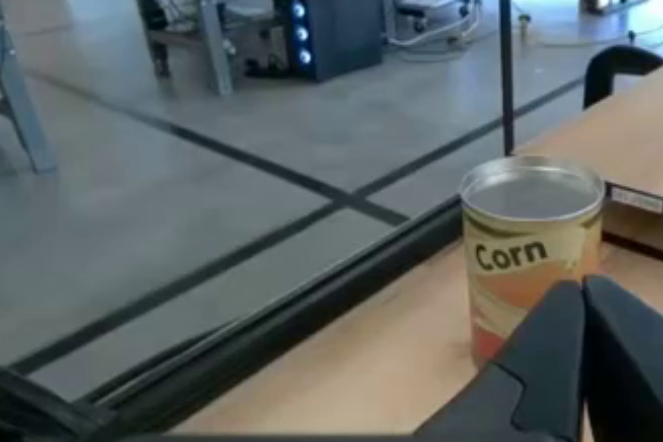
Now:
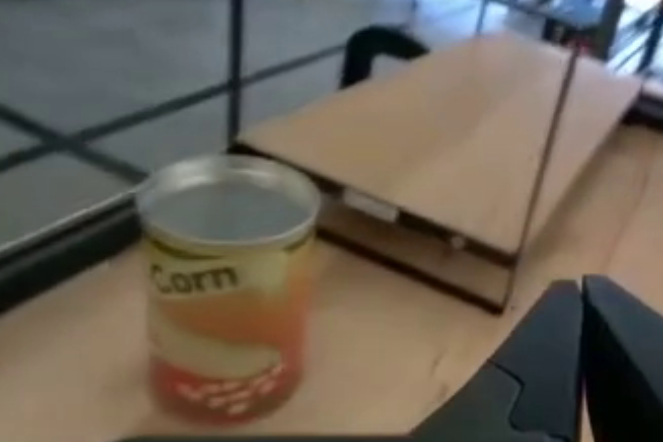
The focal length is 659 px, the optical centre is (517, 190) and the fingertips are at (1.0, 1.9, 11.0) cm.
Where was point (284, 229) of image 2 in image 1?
[581, 207]
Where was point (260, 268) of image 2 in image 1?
[564, 242]
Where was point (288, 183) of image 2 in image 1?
[574, 173]
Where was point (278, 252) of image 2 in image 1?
[578, 227]
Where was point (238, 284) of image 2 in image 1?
[546, 257]
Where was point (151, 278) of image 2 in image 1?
[475, 259]
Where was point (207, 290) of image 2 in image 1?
[522, 264]
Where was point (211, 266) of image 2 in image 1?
[525, 241]
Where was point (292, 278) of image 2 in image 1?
[587, 256]
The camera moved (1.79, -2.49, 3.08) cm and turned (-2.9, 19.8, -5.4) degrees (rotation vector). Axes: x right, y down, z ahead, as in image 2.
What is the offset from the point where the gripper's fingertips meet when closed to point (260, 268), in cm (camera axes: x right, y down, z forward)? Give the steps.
Same point in image 1: (564, 242)
Lens distortion: small
Corrected for the turn = (564, 242) rotated by (2.9, -19.8, 5.4) degrees = (328, 203)
Parallax in x = 328 - 260 = 68 px
Pixels from centre = 328 - 517 = -189 px
Depth = (focal length · move right - pixels from centre · move ahead) / parallax = (659 · 1.79 - (-189) · 3.08) / 68 = (1179.61 - (-582.12)) / 68 = 1761.73 / 68 = 25.9 cm
Right of the camera = (x - centre x) · depth / focal length = (260 - 517) · 25.9 / 659 = -10.1 cm
Down from the camera = (y - centre y) · depth / focal length = (268 - 190) · 25.9 / 659 = 3.1 cm
From the fingertips = (right, down, depth) - fingertips = (-10.1, 3.1, 25.9) - (1.0, 1.9, 11.0) = (-11.1, 1.2, 14.9) cm
If I closed now, would that point be between the fingertips? no
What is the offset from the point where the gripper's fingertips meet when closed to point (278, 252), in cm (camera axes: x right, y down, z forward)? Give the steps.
Same point in image 1: (578, 227)
Lens distortion: small
Corrected for the turn = (578, 227) rotated by (2.9, -19.8, 5.4) degrees = (345, 189)
Parallax in x = 345 - 278 = 67 px
Pixels from centre = 345 - 517 = -172 px
Depth = (focal length · move right - pixels from centre · move ahead) / parallax = (659 · 1.79 - (-172) · 3.08) / 67 = (1179.61 - (-529.76)) / 67 = 1709.37 / 67 = 25.5 cm
Right of the camera = (x - centre x) · depth / focal length = (278 - 517) · 25.5 / 659 = -9.2 cm
Down from the camera = (y - centre y) · depth / focal length = (252 - 190) · 25.5 / 659 = 2.4 cm
From the fingertips = (right, down, depth) - fingertips = (-9.2, 2.4, 25.5) - (1.0, 1.9, 11.0) = (-10.2, 0.5, 14.5) cm
If I closed now, would that point be between the fingertips? no
